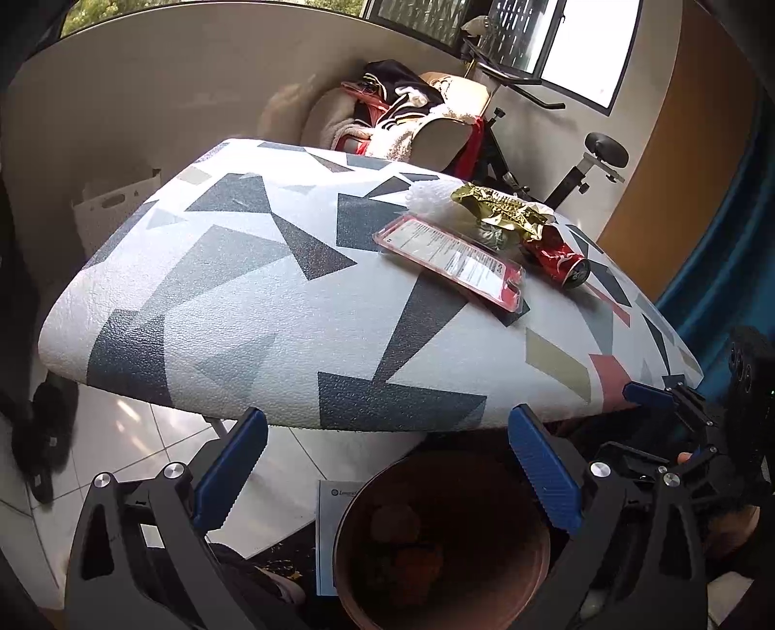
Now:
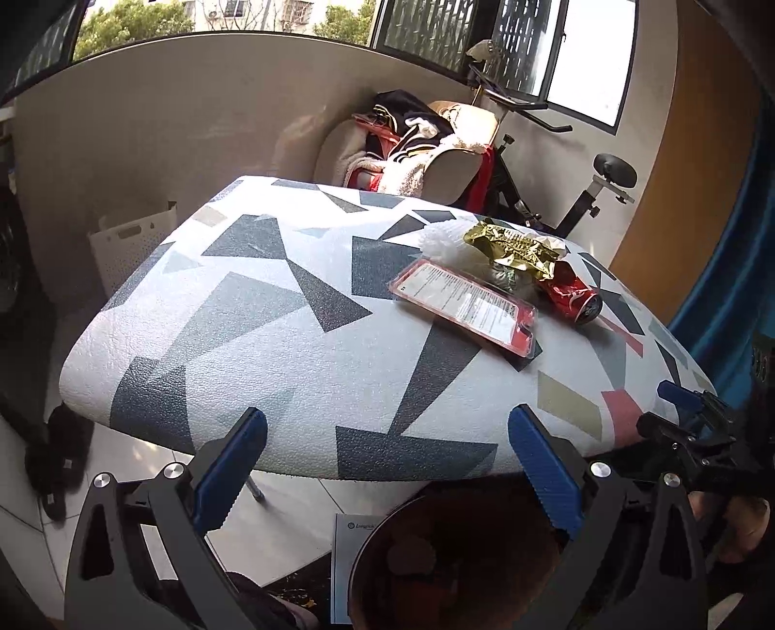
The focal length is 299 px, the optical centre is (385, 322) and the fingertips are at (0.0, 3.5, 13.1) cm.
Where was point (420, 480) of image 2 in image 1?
[406, 431]
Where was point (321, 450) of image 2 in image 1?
[303, 397]
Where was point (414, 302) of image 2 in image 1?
[400, 253]
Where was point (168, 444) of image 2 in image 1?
[145, 396]
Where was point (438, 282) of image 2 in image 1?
[424, 237]
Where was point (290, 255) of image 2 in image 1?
[275, 209]
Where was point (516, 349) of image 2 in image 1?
[503, 303]
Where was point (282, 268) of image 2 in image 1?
[266, 221]
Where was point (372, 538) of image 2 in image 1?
[354, 503]
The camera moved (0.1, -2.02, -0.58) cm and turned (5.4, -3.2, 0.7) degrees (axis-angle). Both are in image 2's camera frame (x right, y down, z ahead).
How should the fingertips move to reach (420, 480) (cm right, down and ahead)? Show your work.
Match in image 1: (406, 431)
Lens distortion: too large to triangulate
Depth by eye ~ 18.1 cm
Right of the camera ~ 2.4 cm
Down from the camera ~ 10.7 cm
From the fingertips = (right, down, depth) - fingertips = (2.4, 10.7, 18.1) - (0.0, 3.5, 13.1) = (2.4, 7.2, 5.0) cm
Would closing now pinch that exact spot? no
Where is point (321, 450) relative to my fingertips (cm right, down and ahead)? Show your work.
Match in image 1: (303, 397)
Lens distortion: too large to triangulate
Depth by eye ~ 17.8 cm
Right of the camera ~ -4.1 cm
Down from the camera ~ 8.3 cm
From the fingertips = (right, down, depth) - fingertips = (-4.1, 8.3, 17.8) - (0.0, 3.5, 13.1) = (-4.1, 4.8, 4.7) cm
Would closing now pinch that exact spot? no
